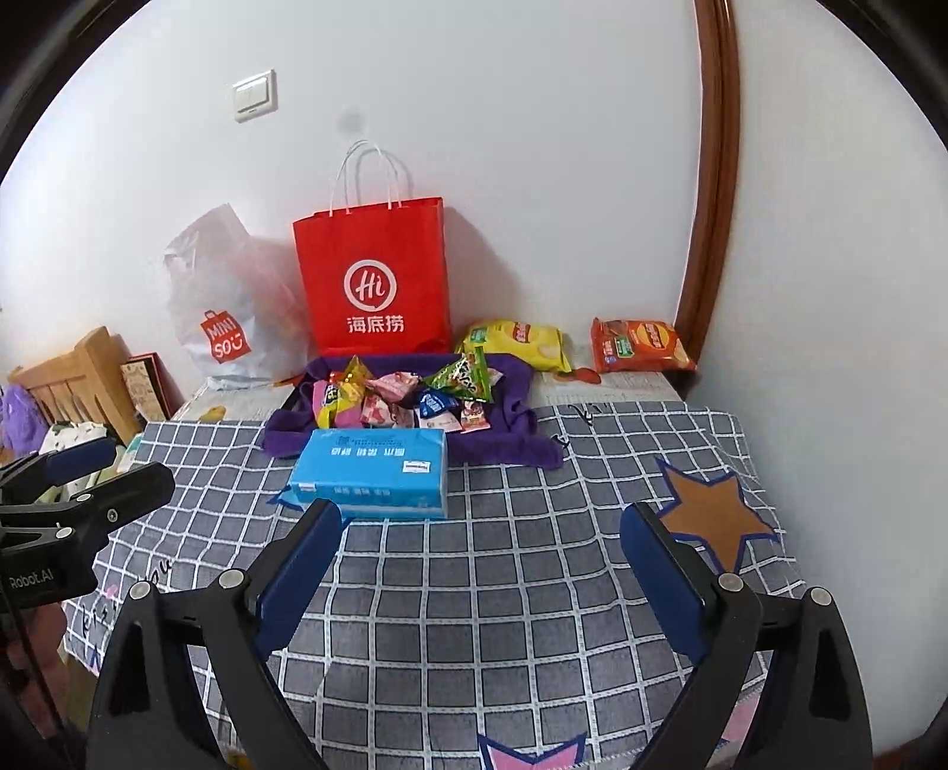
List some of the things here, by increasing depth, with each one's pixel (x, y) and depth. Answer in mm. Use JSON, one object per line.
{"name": "blue cardboard box", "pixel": [399, 474], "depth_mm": 336}
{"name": "purple towel", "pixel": [512, 438], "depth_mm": 412}
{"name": "yellow snack packet", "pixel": [343, 398], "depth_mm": 432}
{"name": "pink snack packet", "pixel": [375, 412], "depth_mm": 443}
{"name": "green snack bag", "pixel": [468, 378], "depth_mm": 456}
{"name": "blue snack packet", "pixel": [432, 402], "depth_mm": 466}
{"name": "pink snack packet", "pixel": [394, 387], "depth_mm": 469}
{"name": "white plastic bag", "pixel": [237, 306], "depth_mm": 472}
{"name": "pink snack packet", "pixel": [473, 417], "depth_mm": 473}
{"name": "red paper bag", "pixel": [374, 276], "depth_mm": 507}
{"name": "yellow chip bag", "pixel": [541, 347], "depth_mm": 599}
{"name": "orange chip bag", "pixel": [619, 345], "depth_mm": 605}

